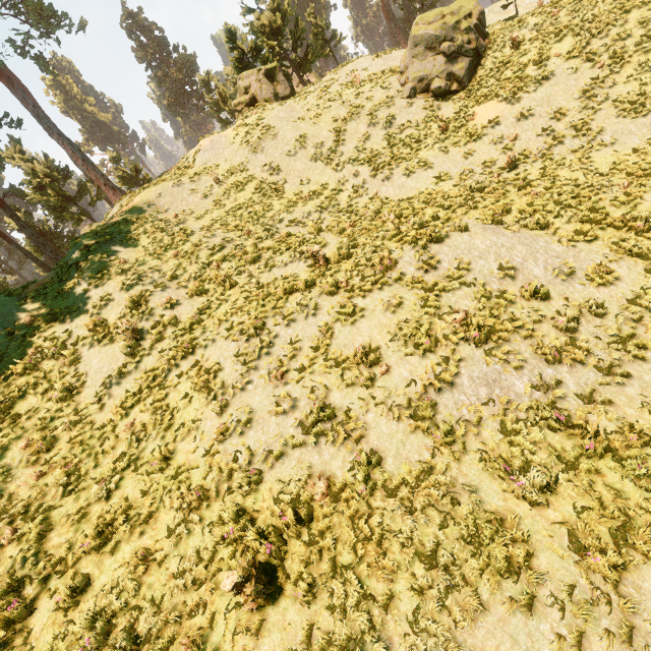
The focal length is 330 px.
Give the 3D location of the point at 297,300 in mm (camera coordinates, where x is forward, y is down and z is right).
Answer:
(10156, -778, -873)

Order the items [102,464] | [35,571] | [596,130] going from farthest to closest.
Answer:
1. [596,130]
2. [102,464]
3. [35,571]

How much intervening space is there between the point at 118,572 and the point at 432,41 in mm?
23811

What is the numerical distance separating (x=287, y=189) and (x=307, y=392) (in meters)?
12.9

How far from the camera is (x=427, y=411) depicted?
6.82 meters

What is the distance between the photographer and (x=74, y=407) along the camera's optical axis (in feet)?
31.6

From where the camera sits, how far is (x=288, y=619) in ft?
15.7

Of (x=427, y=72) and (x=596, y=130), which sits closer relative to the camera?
(x=596, y=130)

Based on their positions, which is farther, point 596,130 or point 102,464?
point 596,130

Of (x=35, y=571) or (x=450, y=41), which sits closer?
(x=35, y=571)

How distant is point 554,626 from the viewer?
13.8 ft

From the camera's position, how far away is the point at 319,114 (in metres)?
19.0

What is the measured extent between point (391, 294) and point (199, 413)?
6.13m

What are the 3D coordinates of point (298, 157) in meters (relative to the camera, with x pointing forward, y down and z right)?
(17.91, -9.26, -1.48)

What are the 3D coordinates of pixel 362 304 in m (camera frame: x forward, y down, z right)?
(9.43, -0.60, 1.08)

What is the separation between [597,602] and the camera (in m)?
4.30

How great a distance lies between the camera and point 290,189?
1720cm

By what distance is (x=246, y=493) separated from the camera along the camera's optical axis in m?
6.40

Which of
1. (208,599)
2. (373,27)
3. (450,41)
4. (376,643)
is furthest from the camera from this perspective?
(373,27)

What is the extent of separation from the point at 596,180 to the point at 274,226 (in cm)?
1275

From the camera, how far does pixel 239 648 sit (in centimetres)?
465

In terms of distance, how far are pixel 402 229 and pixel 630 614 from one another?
10360 mm

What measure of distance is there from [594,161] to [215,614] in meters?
18.3
